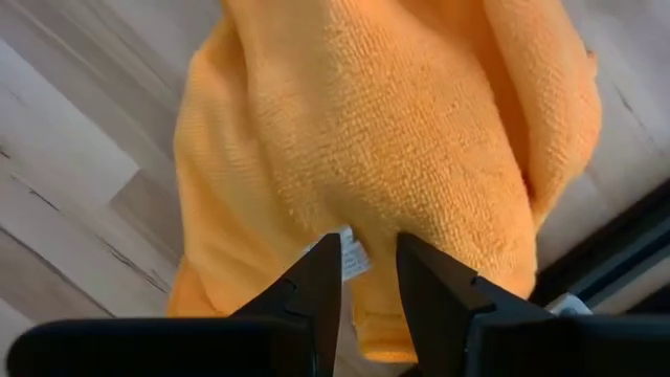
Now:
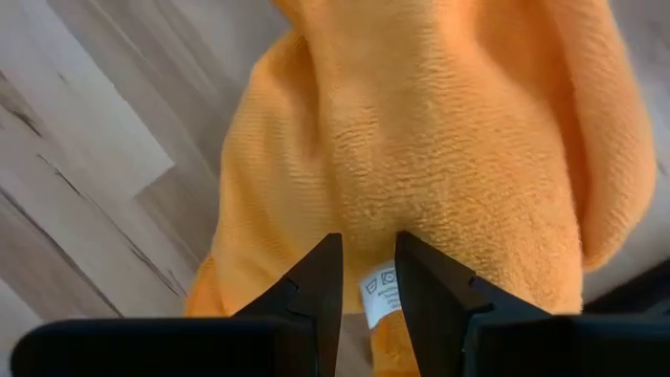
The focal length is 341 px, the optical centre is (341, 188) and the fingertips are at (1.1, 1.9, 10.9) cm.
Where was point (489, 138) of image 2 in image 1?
[406, 92]
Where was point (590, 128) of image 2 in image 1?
[515, 68]
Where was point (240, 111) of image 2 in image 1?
[183, 105]
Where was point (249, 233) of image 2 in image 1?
[210, 222]
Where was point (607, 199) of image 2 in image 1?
[543, 138]
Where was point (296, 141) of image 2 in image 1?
[235, 126]
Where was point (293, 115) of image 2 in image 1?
[230, 101]
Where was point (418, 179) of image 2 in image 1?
[338, 143]
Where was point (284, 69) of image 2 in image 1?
[219, 57]
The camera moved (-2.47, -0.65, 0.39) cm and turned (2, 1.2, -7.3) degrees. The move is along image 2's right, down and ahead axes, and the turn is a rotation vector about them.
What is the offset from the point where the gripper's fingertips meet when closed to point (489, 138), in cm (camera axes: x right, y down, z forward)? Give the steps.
Match in image 1: (406, 92)
Lens distortion: small
With the camera's turn undone = (406, 92) rotated by (-2, -1.2, 7.3) degrees = (409, 113)
Disparity in x = 409 − 489 = -80 px
Pixels from centre = 409 − 341 = 68 px
Depth = (focal length × move right − pixels from centre × move ahead) ÷ disparity = (341 × (-2.47) − 68 × 0.39) ÷ (-80) = (-842.27 − 26.52) ÷ (-80) = -868.79 ÷ (-80) = 10.9 cm
Right of the camera = (x − centre x) × depth ÷ focal length = (489 − 341) × 10.9 ÷ 341 = 4.7 cm
Down from the camera = (y − centre y) × depth ÷ focal length = (138 − 188) × 10.9 ÷ 341 = -1.6 cm
From the fingertips = (right, down, depth) − fingertips = (4.7, -1.6, 10.9) − (1.1, 1.9, 10.9) = (3.6, -3.5, 0.0) cm
Is that point where the fingertips would close? no
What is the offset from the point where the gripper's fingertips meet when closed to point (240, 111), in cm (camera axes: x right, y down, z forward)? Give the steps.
Match in image 1: (183, 105)
Lens distortion: small
With the camera's turn undone = (183, 105) rotated by (-2, -1.2, 7.3) degrees = (187, 97)
Disparity in x = 187 − 240 = -53 px
Pixels from centre = 187 − 341 = -154 px
Depth = (focal length × move right − pixels from centre × move ahead) ÷ disparity = (341 × (-2.47) − (-154) × 0.39) ÷ (-53) = (-842.27 − (-60.06)) ÷ (-53) = -782.21 ÷ (-53) = 14.8 cm
Right of the camera = (x − centre x) × depth ÷ focal length = (240 − 341) × 14.8 ÷ 341 = -4.4 cm
Down from the camera = (y − centre y) × depth ÷ focal length = (111 − 188) × 14.8 ÷ 341 = -3.3 cm
From the fingertips = (right, down, depth) − fingertips = (-4.4, -3.3, 14.8) − (1.1, 1.9, 10.9) = (-5.5, -5.2, 3.9) cm
Is that point where the fingertips would close? no
